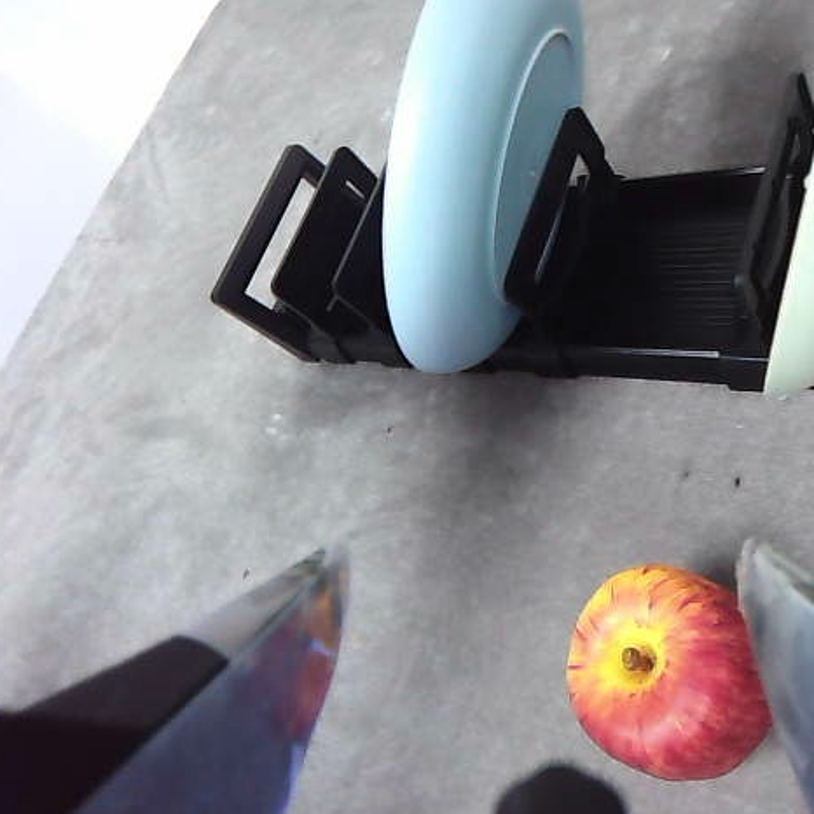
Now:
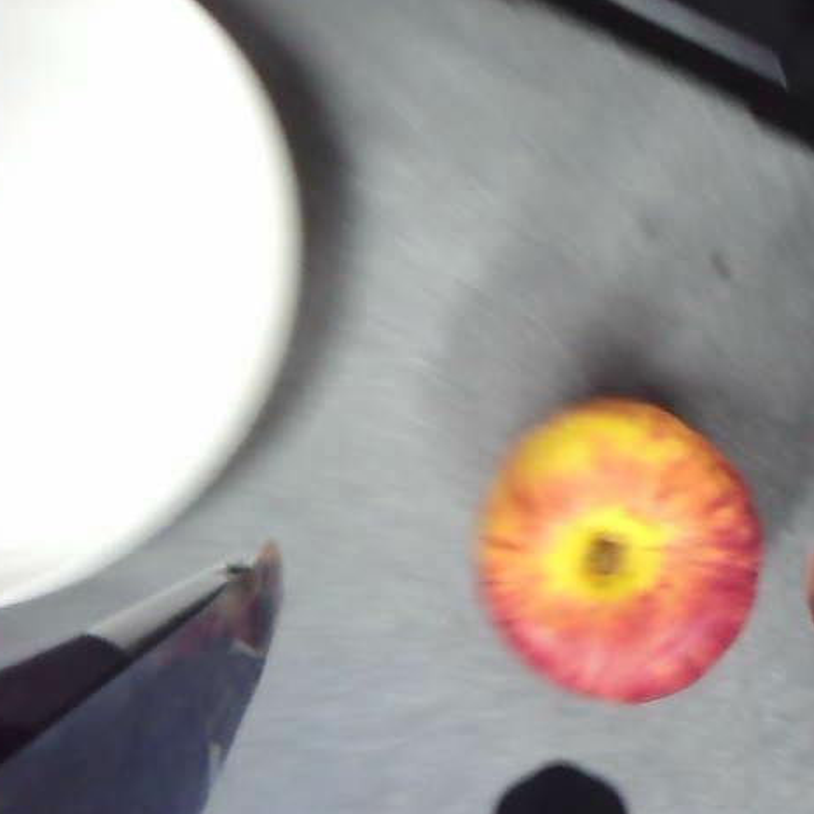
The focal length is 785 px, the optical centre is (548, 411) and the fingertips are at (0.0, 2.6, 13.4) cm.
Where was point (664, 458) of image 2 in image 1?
[650, 582]
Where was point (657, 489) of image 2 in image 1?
[648, 602]
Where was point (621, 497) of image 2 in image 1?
[631, 614]
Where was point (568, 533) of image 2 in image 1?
[608, 648]
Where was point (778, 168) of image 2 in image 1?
[758, 411]
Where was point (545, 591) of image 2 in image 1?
[601, 688]
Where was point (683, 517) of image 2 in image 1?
[667, 615]
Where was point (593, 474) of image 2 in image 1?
[613, 604]
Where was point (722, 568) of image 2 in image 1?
[698, 641]
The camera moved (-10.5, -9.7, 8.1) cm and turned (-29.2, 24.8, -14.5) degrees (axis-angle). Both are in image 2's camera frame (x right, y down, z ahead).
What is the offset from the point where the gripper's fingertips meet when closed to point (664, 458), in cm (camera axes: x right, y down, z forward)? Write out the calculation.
Match in image 1: (650, 582)
Lens distortion: small
With the camera's turn undone = (650, 582) rotated by (29.2, -24.8, 14.5) degrees = (301, 143)
Parallax in x = 301 - 664 = -363 px
Pixels from centre = 301 - 548 = -247 px
Depth = (focal length * move right - pixels from centre * move ahead) / parallax = (785 * (-10.5) - (-247) * 8.1) / (-363) = (-8242.5 - (-2000.7)) / (-363) = -6241.8 / (-363) = 17.2 cm
Right of the camera = (x - centre x) * depth / focal length = (664 - 548) * 17.2 / 785 = 2.5 cm
Down from the camera = (y - centre y) * depth / focal length = (458 - 411) * 17.2 / 785 = 1.0 cm
From the fingertips = (right, down, depth) - fingertips = (2.5, 1.0, 17.2) - (0.0, 2.6, 13.4) = (2.5, -1.6, 3.8) cm
If I closed now, would that point be between the fingertips? no
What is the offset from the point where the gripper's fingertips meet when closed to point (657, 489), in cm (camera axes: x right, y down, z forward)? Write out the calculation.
Match in image 1: (648, 602)
Lens distortion: small
With the camera's turn undone = (648, 602) rotated by (29.2, -24.8, 14.5) degrees = (294, 163)
Parallax in x = 294 - 657 = -363 px
Pixels from centre = 294 - 548 = -254 px
Depth = (focal length * move right - pixels from centre * move ahead) / parallax = (785 * (-10.5) - (-254) * 8.1) / (-363) = (-8242.5 - (-2057.4)) / (-363) = -6185.1 / (-363) = 17.0 cm
Right of the camera = (x - centre x) * depth / focal length = (657 - 548) * 17.0 / 785 = 2.4 cm
Down from the camera = (y - centre y) * depth / focal length = (489 - 411) * 17.0 / 785 = 1.7 cm
From the fingertips = (right, down, depth) - fingertips = (2.4, 1.7, 17.0) - (0.0, 2.6, 13.4) = (2.4, -0.9, 3.6) cm
If I closed now, would that point be between the fingertips? no
